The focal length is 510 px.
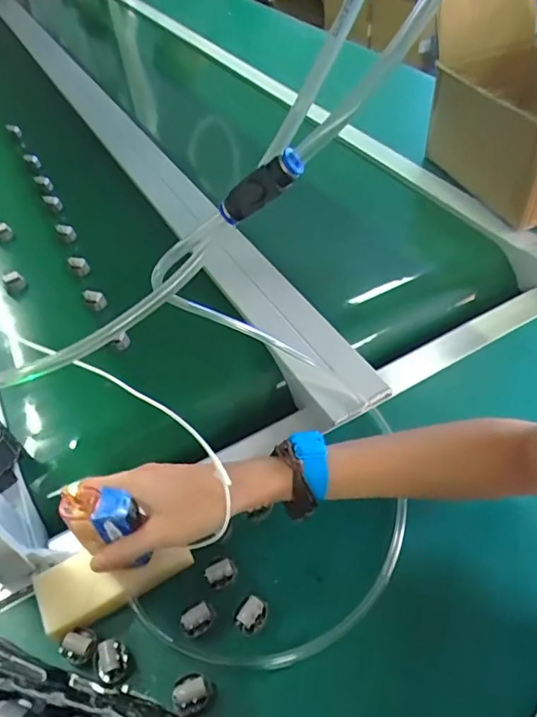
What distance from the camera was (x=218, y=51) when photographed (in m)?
1.253

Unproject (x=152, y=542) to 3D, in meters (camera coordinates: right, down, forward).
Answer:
(-0.084, 0.134, 0.369)

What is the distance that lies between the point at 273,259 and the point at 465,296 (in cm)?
34.4

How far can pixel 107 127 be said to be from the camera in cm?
103.1

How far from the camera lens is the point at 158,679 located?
1.252 feet

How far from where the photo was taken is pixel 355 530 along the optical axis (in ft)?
1.462

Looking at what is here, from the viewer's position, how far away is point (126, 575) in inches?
16.06

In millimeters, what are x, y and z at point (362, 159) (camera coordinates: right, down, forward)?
(169, -356, 904)

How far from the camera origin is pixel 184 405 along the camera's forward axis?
69.0cm

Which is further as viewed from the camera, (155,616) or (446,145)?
(446,145)

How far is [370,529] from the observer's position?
44.6 cm

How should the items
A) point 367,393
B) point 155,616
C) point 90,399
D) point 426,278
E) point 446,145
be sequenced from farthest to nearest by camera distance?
point 446,145
point 426,278
point 90,399
point 367,393
point 155,616

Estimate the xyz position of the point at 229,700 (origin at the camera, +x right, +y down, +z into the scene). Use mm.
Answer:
(-29, 257, 380)

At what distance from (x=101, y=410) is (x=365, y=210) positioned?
1.638ft

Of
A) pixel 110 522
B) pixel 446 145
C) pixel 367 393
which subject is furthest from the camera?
pixel 446 145

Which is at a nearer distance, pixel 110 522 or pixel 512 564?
pixel 110 522

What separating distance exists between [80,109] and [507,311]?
99.1cm

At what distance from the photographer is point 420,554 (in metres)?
0.434

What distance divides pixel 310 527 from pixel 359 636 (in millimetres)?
90

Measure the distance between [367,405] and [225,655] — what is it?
0.271 meters

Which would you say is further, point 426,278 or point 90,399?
point 426,278

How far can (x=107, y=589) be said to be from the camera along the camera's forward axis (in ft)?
1.323

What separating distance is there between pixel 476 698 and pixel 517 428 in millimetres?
203
